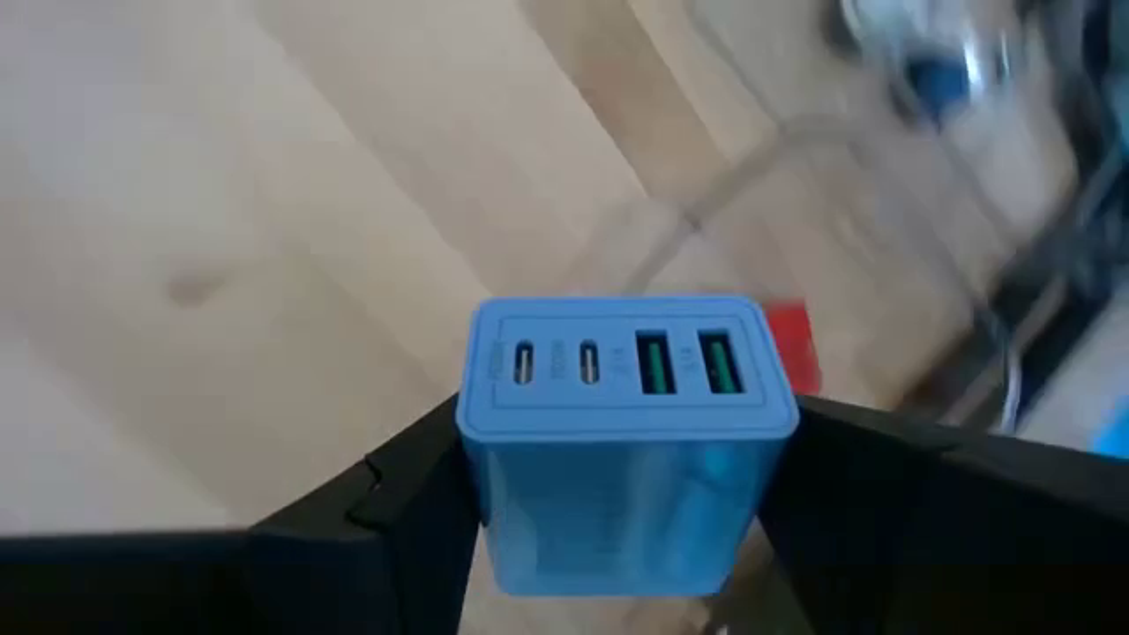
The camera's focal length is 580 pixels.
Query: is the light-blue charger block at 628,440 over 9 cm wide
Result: No
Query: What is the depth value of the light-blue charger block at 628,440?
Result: 7.4 cm
